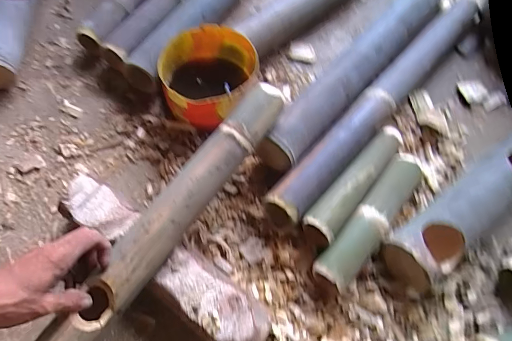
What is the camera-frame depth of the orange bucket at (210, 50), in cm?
57.5
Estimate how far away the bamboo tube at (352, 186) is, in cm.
51.5
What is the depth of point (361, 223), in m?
0.473
